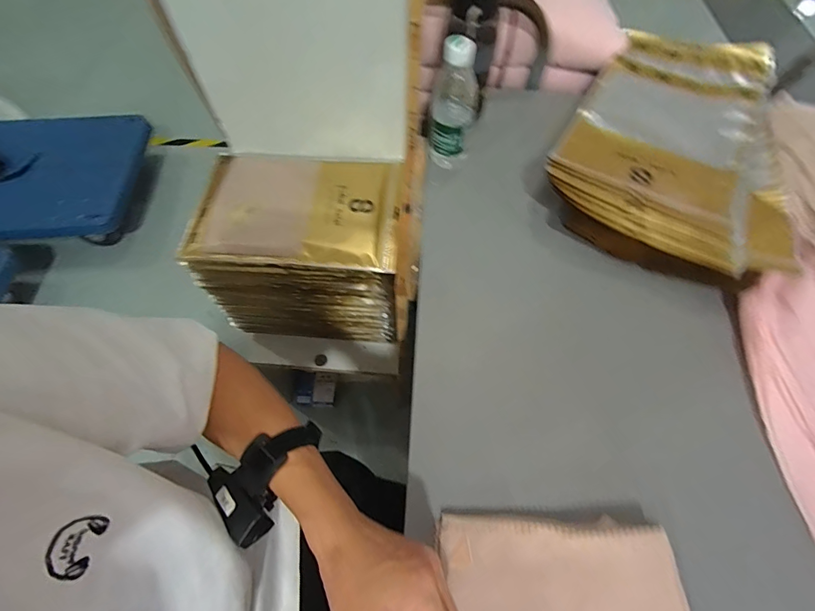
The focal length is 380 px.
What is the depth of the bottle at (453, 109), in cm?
55.2
